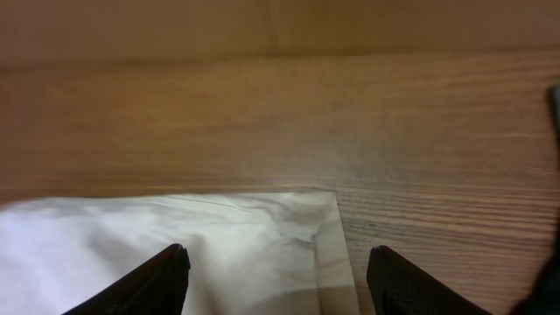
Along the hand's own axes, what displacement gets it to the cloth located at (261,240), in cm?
1.4 centimetres to the left, then 9.1 centimetres down, then 11.5 centimetres forward

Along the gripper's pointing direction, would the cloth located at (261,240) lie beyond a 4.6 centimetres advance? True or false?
True

